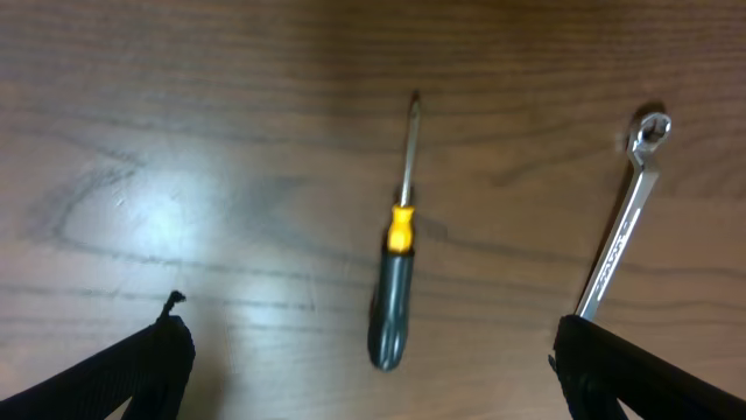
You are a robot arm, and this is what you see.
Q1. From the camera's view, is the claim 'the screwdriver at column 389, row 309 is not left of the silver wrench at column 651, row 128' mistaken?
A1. yes

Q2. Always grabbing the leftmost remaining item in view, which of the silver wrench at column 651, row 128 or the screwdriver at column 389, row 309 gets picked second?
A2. the silver wrench

